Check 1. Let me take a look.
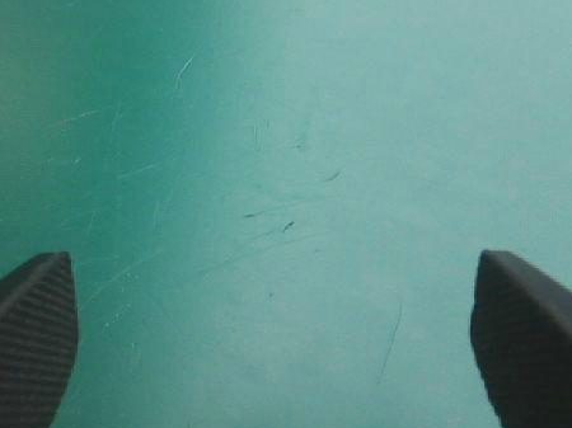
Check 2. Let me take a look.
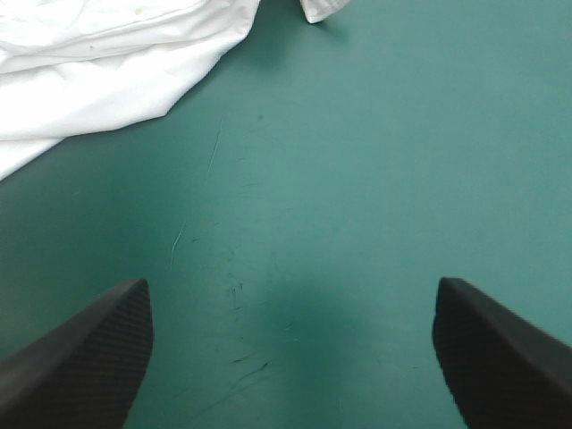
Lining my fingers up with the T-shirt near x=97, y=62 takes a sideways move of 149 millimetres to the left.
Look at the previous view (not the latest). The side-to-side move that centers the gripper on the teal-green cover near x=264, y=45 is 1 millimetre to the left.
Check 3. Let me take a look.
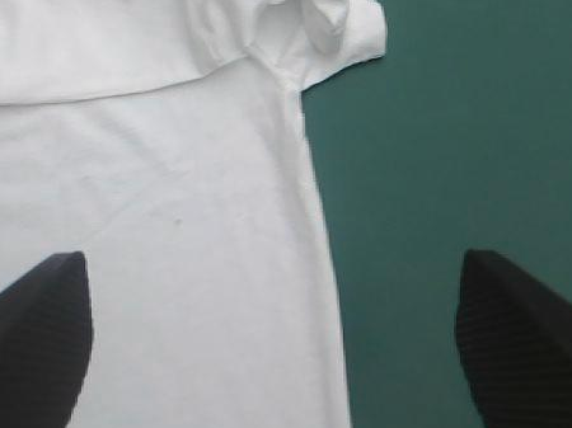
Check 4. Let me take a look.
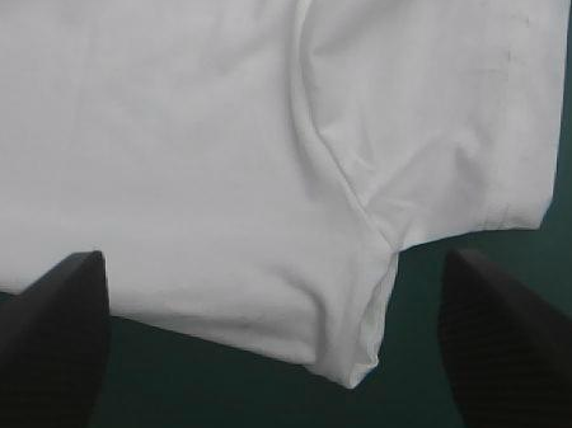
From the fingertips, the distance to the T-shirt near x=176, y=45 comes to 185 millimetres.
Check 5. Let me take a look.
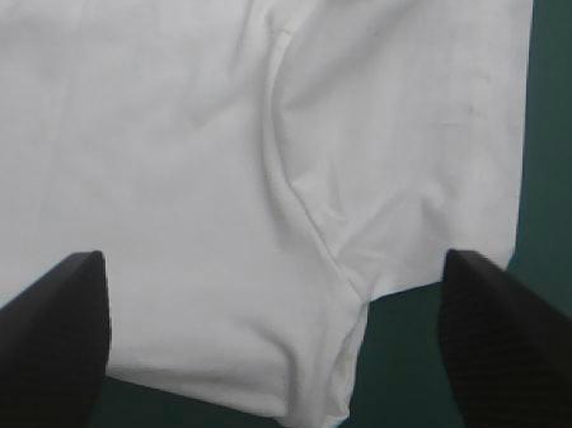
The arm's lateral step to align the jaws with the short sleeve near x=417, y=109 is 66 millimetres to the right.
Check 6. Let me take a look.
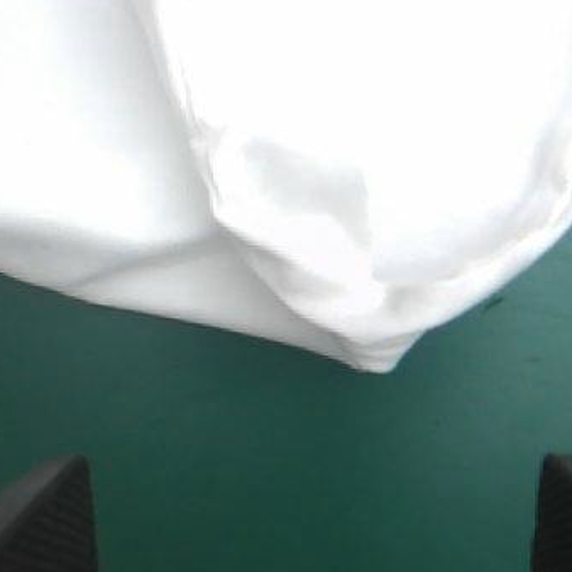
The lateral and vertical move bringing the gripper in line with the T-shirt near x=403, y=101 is 23 millimetres to the right and 47 millimetres up.
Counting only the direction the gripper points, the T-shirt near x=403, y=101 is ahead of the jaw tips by 97 millimetres.
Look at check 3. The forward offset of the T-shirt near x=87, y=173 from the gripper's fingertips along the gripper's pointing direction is 249 millimetres.
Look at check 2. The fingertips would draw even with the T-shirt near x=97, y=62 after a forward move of 258 millimetres.
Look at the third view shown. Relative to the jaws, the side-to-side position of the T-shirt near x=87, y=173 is 110 millimetres to the left.
